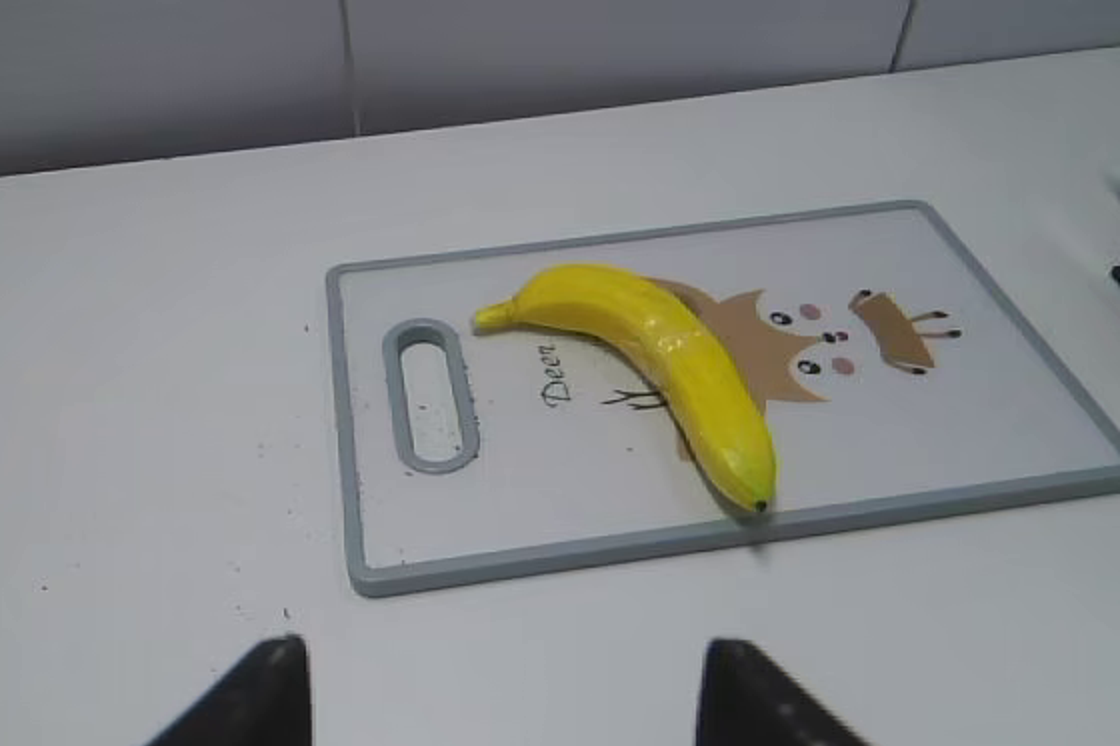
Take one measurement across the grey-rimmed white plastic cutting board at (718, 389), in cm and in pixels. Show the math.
Physical span ≈ 36.3 cm
Edges: (341, 433), (1050, 351)
Span in the image = √((1050 − 341)² + (433 − 351)²) = 714 px
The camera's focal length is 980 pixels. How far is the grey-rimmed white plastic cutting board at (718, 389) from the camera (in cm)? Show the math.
Depth = focal length × physical span / span in the image = 980 × 36.3 / 714 = 49.8 cm
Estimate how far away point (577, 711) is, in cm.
38.4
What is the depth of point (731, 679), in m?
0.105
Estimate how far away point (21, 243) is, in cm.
59.3
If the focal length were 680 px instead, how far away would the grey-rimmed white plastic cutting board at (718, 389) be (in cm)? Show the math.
Depth = focal length × physical span / span in the image = 680 × 36.3 / 714 = 34.6 cm
